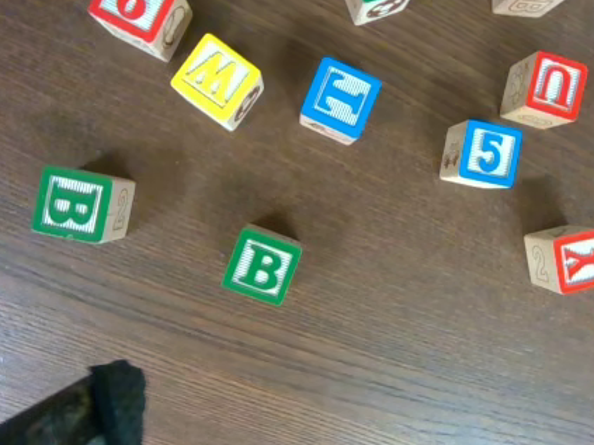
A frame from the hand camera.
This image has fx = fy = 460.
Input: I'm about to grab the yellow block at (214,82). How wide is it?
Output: Around 30 mm
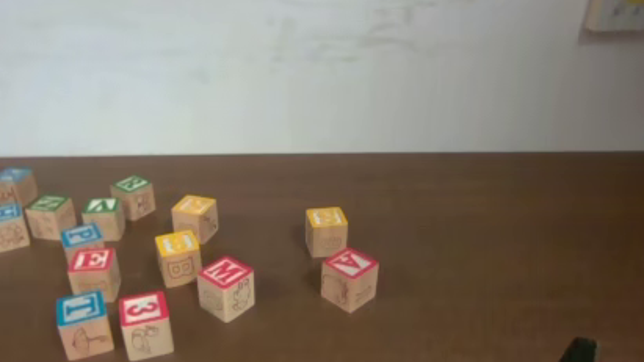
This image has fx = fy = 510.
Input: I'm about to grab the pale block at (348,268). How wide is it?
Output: Around 40 mm
